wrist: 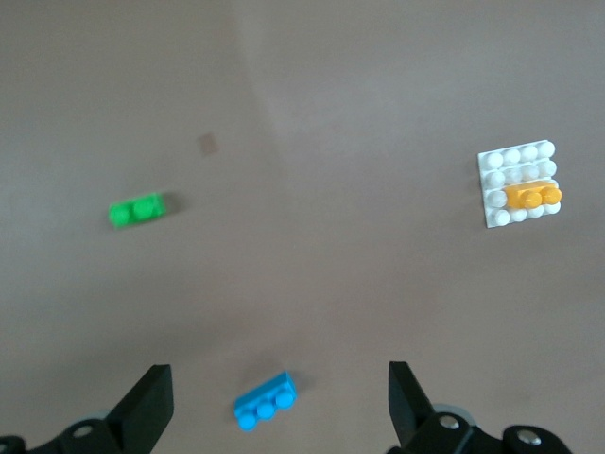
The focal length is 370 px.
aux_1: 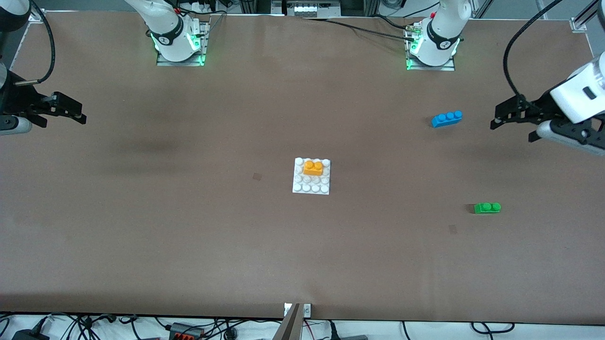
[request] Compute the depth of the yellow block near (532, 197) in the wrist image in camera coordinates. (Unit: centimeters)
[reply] Around 55.9 cm.
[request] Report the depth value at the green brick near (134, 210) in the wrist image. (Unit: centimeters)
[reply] I'd say 49.1 cm.
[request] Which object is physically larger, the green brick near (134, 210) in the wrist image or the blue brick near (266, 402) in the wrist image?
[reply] The blue brick is the bigger object.
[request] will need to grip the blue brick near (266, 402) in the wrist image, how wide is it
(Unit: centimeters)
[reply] Around 5.6 cm, I'd say.
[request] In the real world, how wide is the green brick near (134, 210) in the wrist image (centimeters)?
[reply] I'd put it at 3.3 cm.
